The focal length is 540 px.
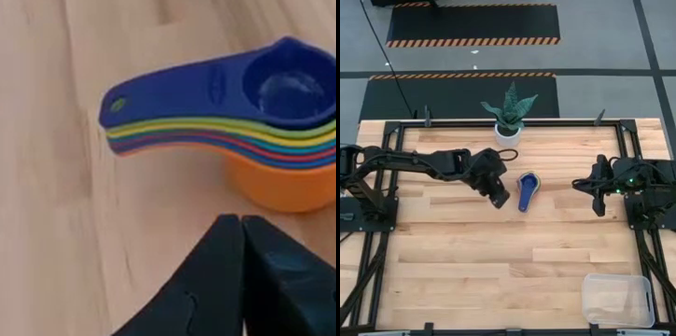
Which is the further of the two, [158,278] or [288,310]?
[158,278]

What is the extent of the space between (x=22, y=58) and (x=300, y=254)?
1.185 ft

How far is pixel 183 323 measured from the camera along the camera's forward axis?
64mm

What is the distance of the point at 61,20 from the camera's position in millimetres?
428

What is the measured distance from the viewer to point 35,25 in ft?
1.405

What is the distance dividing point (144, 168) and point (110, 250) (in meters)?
0.058

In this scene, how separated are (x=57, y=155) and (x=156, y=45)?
113 millimetres

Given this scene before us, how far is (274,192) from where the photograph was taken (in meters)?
0.287

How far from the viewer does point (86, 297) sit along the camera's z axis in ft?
0.961

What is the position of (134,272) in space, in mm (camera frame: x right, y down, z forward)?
(-17, 56, 297)

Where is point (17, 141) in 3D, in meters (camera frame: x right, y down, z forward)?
(-0.099, -0.018, 0.361)

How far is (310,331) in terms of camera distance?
0.206 ft

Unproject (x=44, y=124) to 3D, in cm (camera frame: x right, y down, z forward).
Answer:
(-8.3, -2.9, 36.7)

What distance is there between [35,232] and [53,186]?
32 millimetres

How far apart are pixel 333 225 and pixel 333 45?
0.144 m

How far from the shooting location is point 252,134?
10.09 inches

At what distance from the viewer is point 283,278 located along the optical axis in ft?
0.250

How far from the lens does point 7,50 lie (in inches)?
16.36

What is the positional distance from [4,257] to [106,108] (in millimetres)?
105
